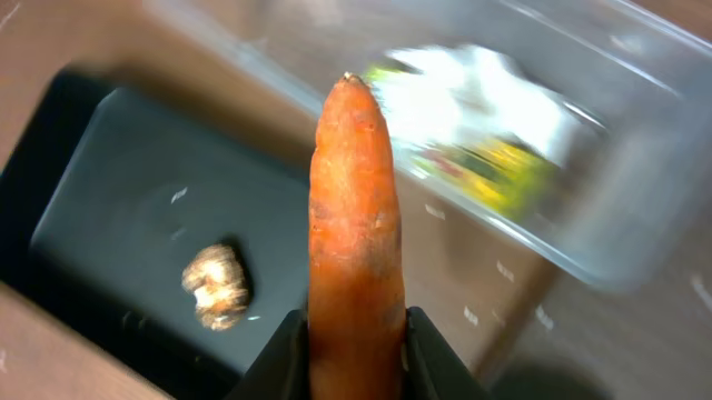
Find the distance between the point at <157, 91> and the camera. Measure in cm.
The camera is 32.1 cm from the point at <157, 91>.
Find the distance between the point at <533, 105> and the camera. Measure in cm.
The camera is 26.2 cm from the point at <533, 105>.
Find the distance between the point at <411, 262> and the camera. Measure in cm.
The camera is 27.9 cm from the point at <411, 262>.
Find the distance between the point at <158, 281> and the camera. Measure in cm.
The camera is 30.1 cm from the point at <158, 281>.
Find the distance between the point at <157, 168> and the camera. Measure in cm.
The camera is 31.0 cm from the point at <157, 168>.
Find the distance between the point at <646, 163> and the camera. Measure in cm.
The camera is 25.9 cm from the point at <646, 163>.
